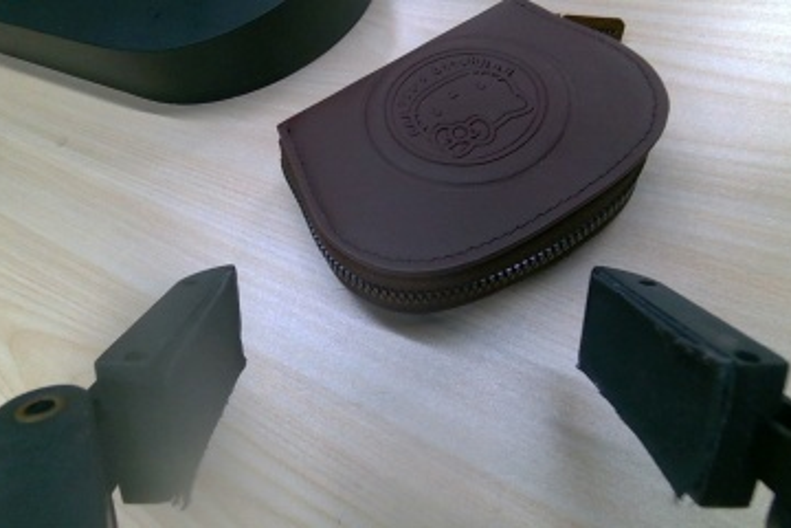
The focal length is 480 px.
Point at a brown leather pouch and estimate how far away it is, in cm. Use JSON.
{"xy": [464, 161], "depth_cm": 13.3}
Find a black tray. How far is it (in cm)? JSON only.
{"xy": [183, 51], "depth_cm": 19.0}
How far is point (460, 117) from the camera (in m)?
0.141
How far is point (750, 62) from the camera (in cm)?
16.1
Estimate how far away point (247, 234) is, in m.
0.173
